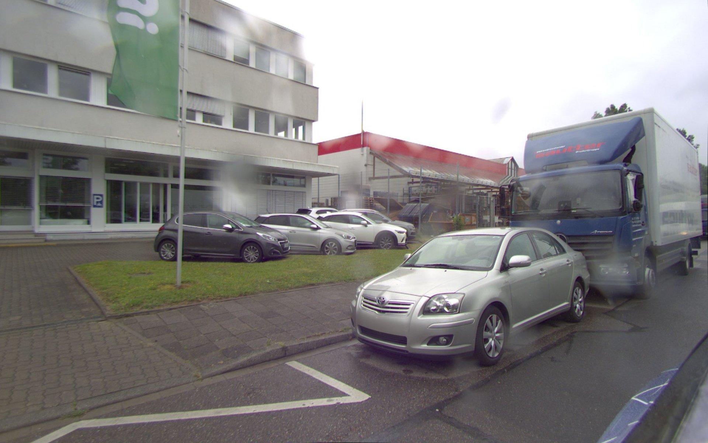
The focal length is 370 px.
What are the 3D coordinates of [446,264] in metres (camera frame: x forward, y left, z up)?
(4.72, -1.24, -0.58)

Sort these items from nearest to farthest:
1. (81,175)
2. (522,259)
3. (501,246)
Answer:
1. (522,259)
2. (501,246)
3. (81,175)

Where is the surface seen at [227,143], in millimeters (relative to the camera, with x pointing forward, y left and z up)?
(20182, 6698, 3898)

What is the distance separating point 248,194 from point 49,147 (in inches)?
355

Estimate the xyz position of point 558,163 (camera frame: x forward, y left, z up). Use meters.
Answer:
(8.82, -5.04, 1.25)

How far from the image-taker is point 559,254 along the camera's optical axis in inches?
215

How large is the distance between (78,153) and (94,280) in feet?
37.8

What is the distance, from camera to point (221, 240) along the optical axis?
33.8 ft

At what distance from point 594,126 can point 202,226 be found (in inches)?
393

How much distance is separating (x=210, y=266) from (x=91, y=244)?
8.40 m

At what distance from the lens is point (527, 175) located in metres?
7.94

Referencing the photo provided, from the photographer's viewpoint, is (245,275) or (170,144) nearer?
(245,275)

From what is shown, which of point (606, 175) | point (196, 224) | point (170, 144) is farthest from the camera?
point (170, 144)

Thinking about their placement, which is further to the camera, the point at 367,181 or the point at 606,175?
the point at 367,181

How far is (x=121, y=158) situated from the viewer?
1697 centimetres

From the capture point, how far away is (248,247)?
10339 millimetres

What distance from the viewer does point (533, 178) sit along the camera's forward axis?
7.88 m

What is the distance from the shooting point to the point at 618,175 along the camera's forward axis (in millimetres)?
7759

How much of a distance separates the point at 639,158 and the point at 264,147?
18.1 meters

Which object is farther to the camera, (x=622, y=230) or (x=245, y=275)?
(x=245, y=275)

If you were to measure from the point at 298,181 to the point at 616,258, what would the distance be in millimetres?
19439

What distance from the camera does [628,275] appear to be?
6445 mm

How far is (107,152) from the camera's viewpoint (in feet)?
51.3
